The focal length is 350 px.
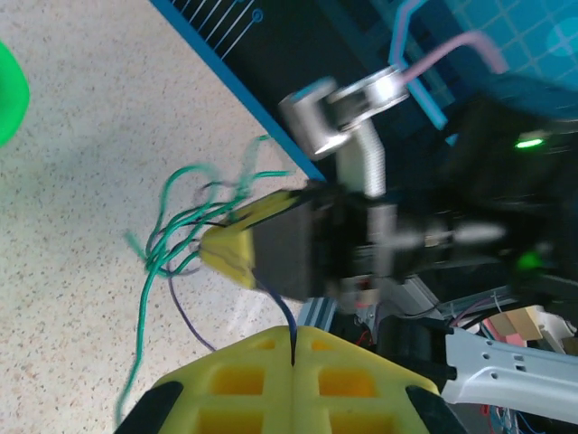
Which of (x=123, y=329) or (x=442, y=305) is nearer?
(x=123, y=329)

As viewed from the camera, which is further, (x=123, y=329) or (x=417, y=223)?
(x=123, y=329)

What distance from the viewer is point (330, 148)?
20.4cm

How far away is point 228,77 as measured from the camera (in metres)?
0.574

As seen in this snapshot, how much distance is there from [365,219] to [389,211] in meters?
0.014

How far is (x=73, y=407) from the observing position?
0.256 meters

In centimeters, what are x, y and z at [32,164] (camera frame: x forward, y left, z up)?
(30.5, 22.6, 4.6)

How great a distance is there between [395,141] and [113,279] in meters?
0.454

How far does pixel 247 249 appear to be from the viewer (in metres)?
0.191

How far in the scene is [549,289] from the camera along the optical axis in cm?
20.3

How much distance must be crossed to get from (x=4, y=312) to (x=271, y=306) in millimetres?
256

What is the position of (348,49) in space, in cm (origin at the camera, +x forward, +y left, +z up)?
(51.0, -8.6, 24.3)

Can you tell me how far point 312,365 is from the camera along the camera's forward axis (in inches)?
2.75

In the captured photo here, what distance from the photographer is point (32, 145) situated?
0.313 metres

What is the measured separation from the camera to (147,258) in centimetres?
33.8

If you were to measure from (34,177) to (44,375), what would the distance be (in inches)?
6.43

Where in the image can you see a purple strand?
(281, 307)

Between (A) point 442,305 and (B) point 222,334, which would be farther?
(A) point 442,305
